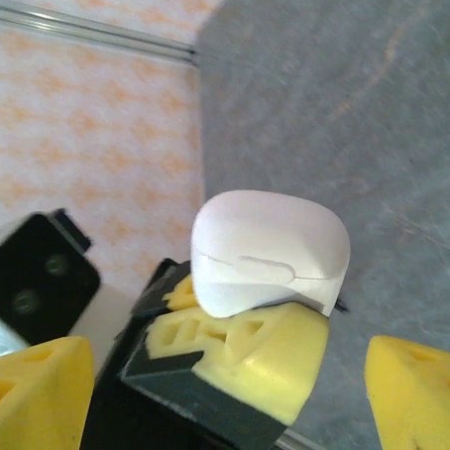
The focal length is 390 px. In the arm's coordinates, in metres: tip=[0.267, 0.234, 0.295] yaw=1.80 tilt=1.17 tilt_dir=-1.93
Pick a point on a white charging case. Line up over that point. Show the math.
White charging case: at (265, 247)
Going straight down, the gripper lands at: (281, 346)
Error right in the picture: about -0.003 m
Error up in the picture: about 0.025 m
Picture right, in the arm's axes = (cos(yaw), sin(yaw)) = (cos(1.80), sin(1.80)) = (-0.227, 0.974)
Picture up, in the arm's axes = (-sin(yaw), cos(yaw)) = (-0.974, -0.227)
Move = error right * picture right + error up * picture up = -0.003 * (-0.227, 0.974) + 0.025 * (-0.974, -0.227) = (-0.024, -0.009) m
New position = tip + move = (0.267, 0.234) + (-0.024, -0.009) = (0.243, 0.225) m
Length of the move = sqrt((-0.024)^2 + (-0.009)^2) = 0.026 m
Lined up already (within 0.02 m)? 0.026 >= 0.02, so no
